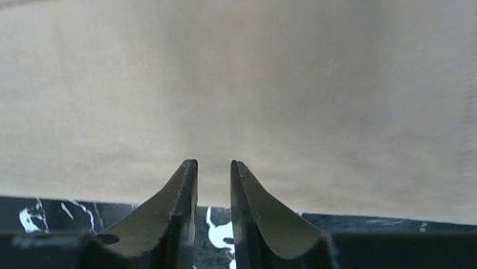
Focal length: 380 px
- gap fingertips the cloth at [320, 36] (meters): 0.070
